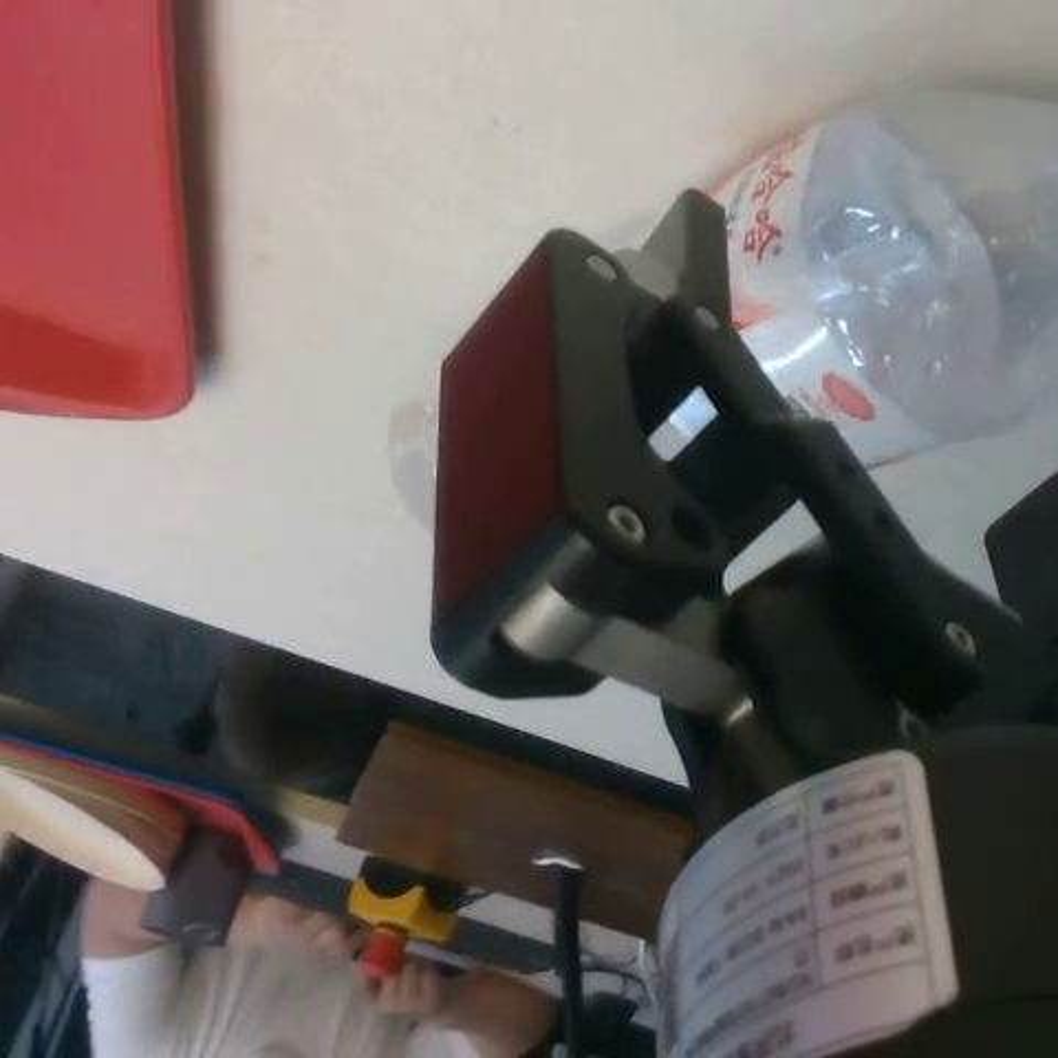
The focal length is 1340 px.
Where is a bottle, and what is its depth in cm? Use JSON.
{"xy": [929, 241], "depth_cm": 24.1}
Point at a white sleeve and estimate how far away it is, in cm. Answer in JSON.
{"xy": [135, 992], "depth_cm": 177.9}
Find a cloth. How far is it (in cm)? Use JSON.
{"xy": [223, 1001], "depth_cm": 183.9}
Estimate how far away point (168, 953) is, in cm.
180.1
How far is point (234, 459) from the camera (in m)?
0.488
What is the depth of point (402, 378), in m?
0.412
